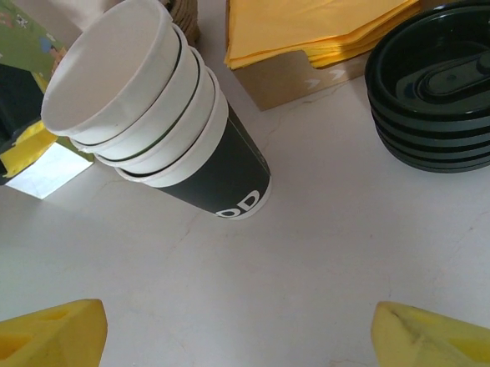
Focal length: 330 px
**Suppose the brown cardboard carrier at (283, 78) got nudged directly away from the cup. Would it move to the left or right in the image?**
right

**Suppose the brown cardboard carrier was accidentally set down in the cup's spot. To return it, should it go left or right in this view?**
right

**Starting at the camera, which would the arm touch after the longer straight move, the cup or the brown cardboard carrier?**
the brown cardboard carrier

